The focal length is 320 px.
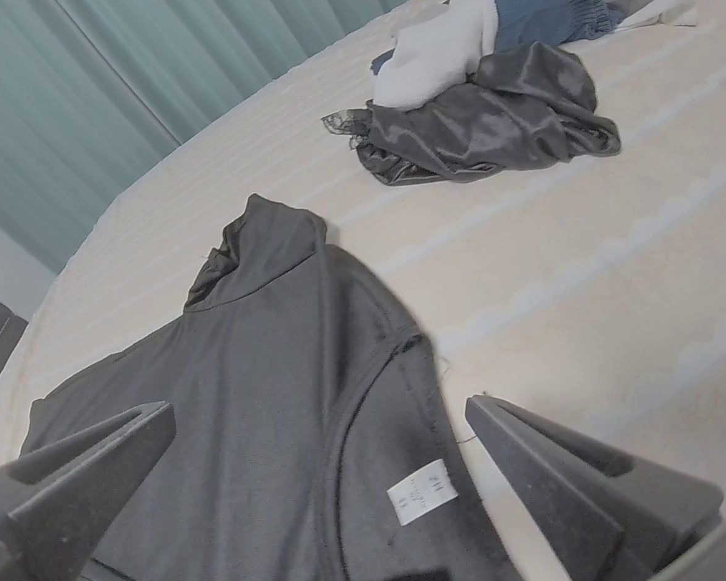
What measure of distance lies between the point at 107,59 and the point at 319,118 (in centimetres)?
145.6

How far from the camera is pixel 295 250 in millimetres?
289

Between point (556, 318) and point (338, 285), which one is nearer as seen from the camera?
point (556, 318)

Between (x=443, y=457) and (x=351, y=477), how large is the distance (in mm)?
50

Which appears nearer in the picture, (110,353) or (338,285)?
(338,285)

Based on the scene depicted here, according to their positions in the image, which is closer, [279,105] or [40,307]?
[279,105]

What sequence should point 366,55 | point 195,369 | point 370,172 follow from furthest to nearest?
point 366,55
point 370,172
point 195,369

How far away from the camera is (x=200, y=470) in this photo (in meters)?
0.199

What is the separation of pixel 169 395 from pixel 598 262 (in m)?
0.339

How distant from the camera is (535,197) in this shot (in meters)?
0.217

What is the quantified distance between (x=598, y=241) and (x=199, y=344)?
0.322 meters

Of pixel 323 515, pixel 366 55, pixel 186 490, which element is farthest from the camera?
pixel 366 55

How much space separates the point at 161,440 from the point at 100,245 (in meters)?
1.058

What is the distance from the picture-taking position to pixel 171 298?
36.5 centimetres

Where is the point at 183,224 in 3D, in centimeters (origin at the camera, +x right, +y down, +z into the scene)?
(-31.4, -11.1, 50.4)

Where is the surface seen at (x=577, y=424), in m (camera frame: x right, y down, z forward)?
(0.101, 0.064, 0.136)

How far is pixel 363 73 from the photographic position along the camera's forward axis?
548 millimetres

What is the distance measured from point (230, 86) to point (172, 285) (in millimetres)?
1343

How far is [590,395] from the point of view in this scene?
140 millimetres

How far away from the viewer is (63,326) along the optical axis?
21.15 inches

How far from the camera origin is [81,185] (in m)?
1.401

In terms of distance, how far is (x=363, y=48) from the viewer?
0.687 m

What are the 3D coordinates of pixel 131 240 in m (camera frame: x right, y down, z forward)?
(-0.528, -0.103, 0.620)
